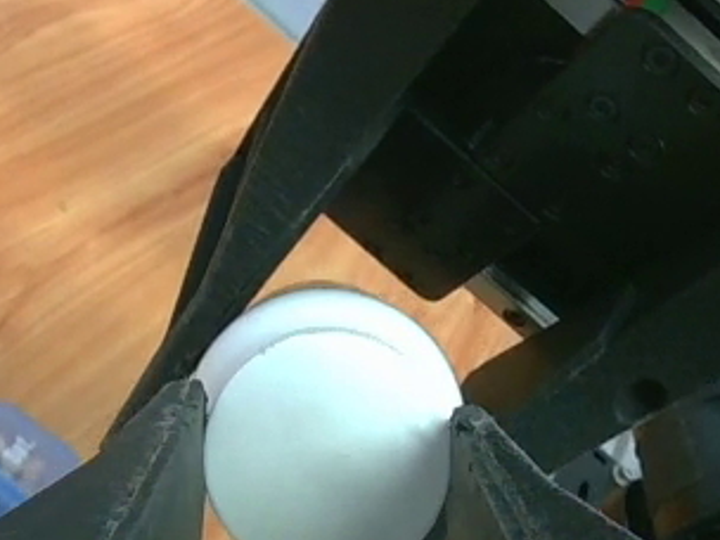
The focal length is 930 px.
From the viewpoint of this photo, the spot at pixel (396, 432) is 14 cm away.
The nearer to the camera, of the spot at pixel (391, 292) and the spot at pixel (346, 157), is the spot at pixel (346, 157).
Checking the spot at pixel (427, 152) against the spot at pixel (280, 515), the one with less depth is the spot at pixel (280, 515).
In the real scene, the spot at pixel (150, 48) and the spot at pixel (346, 157) are separated by 44 cm, point to point.
The spot at pixel (150, 48) has a depth from the camera of 56 cm.
